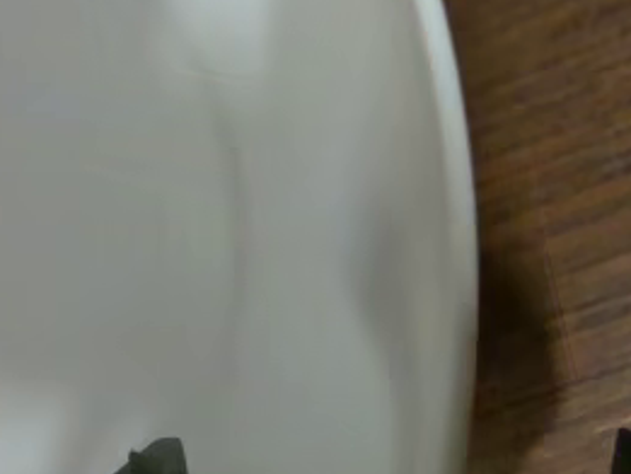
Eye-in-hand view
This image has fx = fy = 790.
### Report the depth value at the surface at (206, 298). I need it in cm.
Close to 12.9 centimetres.

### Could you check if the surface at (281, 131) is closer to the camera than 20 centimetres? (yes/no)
Yes.

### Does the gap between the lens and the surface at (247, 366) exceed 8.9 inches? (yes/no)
No.

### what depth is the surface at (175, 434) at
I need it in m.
Roughly 0.134 metres.

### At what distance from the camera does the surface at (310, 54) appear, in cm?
About 11.9 centimetres.

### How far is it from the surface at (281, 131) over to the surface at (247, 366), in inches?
Best guess: 1.5 inches.

